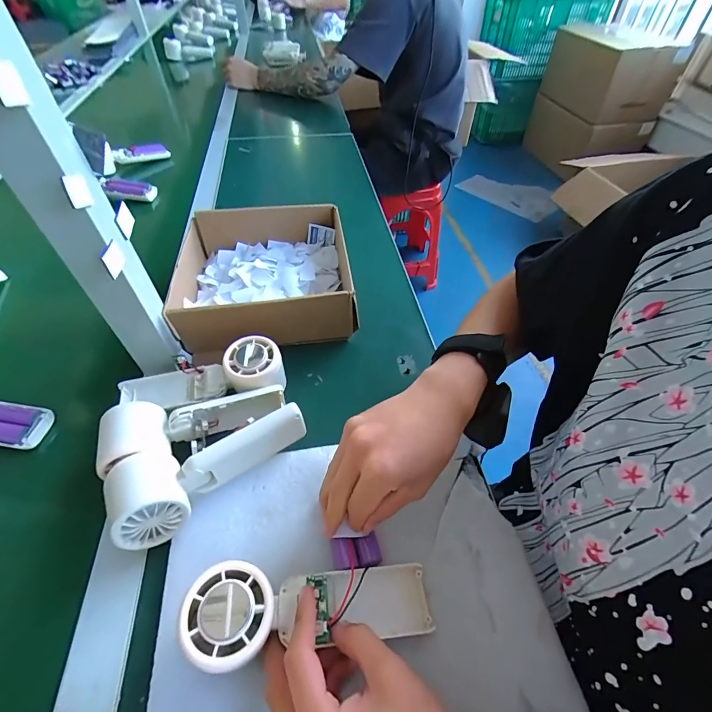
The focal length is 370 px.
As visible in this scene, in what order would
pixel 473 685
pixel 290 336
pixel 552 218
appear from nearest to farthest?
pixel 473 685, pixel 290 336, pixel 552 218

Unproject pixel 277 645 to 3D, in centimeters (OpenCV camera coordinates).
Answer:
(-5.1, 18.8, 23.9)

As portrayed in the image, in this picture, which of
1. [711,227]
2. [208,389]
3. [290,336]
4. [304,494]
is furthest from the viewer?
[290,336]

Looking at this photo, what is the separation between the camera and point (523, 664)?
0.249m

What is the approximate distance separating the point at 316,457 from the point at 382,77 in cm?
112.8

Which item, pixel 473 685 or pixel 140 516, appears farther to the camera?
pixel 140 516

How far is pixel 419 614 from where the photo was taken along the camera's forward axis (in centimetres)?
26.0

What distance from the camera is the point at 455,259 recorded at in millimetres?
1797

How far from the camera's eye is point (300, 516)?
1.020 feet

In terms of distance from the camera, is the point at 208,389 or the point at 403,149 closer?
the point at 208,389

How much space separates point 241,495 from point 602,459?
27.8 centimetres

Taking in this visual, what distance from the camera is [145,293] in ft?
1.174

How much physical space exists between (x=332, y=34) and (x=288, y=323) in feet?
8.351

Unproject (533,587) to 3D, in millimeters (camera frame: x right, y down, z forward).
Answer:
(136, 177, 282)

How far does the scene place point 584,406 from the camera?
0.251 metres

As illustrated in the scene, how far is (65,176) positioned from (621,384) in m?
0.397

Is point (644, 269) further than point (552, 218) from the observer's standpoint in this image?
No

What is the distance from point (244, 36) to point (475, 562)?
2298mm

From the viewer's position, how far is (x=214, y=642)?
214 millimetres

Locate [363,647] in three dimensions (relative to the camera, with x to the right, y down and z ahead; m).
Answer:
(0.005, 0.177, 0.223)

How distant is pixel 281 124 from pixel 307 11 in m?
1.413

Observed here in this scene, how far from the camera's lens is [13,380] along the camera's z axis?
2.752 ft

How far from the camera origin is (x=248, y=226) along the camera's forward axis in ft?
1.746
